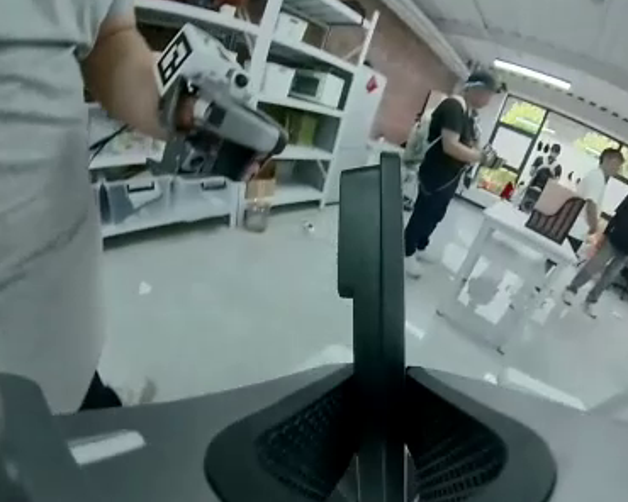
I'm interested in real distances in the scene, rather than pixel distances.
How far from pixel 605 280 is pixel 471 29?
398.6cm

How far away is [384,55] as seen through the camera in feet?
9.722

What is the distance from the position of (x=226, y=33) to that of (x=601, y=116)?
19.235ft

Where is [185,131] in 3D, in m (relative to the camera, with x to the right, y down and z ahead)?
(-0.136, -0.119, 0.250)

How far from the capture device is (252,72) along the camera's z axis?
1570 mm

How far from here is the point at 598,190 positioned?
1.321m

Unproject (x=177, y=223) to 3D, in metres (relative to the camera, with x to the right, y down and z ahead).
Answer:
(-1.114, -0.217, 2.075)

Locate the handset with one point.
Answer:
(370, 260)

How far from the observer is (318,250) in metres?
2.143

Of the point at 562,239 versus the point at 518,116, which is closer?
the point at 562,239

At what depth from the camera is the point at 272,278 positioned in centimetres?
174.7

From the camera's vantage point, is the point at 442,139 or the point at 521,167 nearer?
the point at 442,139

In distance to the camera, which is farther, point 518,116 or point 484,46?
point 518,116

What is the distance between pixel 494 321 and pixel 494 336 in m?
0.206

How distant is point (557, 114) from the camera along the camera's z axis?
311.7cm

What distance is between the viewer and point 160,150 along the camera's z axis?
1528mm

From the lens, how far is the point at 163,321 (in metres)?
1.290

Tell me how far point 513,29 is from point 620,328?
4.251 meters
